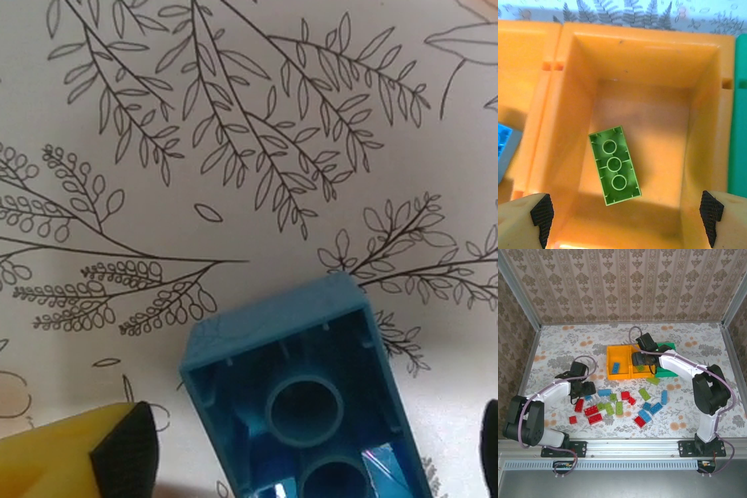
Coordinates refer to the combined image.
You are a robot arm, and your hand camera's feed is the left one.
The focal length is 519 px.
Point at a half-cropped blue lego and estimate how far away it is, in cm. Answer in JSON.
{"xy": [304, 387], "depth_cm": 9.2}
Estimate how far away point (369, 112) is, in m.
0.100
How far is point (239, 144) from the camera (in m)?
0.098
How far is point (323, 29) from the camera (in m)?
0.096
